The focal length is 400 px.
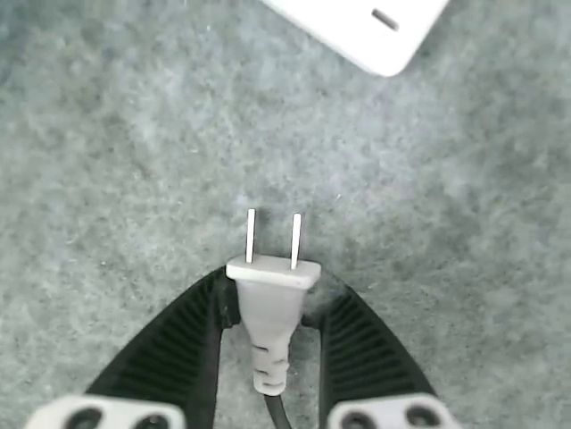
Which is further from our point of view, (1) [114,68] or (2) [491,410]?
(2) [491,410]

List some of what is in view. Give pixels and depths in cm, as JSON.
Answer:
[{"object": "plug", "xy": [267, 325], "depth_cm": 11.0}]

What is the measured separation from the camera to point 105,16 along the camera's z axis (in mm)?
94

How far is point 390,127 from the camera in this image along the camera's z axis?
0.106m

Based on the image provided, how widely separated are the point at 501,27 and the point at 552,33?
0.013m

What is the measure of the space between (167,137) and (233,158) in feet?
0.058

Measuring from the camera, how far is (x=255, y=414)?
0.136m

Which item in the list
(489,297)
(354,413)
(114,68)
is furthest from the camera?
(489,297)

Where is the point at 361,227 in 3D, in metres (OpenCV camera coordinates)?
(0.019, 0.004, 0.116)

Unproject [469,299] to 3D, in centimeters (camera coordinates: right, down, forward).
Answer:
(5.5, 2.6, 12.6)

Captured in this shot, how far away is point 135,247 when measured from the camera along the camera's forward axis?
0.114 metres

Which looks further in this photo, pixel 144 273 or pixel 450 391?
pixel 450 391

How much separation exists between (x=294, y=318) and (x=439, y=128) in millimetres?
64

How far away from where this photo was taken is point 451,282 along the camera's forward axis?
0.123 meters

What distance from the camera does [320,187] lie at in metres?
0.111

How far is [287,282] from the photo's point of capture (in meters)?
0.104

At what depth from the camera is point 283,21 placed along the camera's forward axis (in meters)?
0.096

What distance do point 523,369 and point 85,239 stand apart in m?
0.145
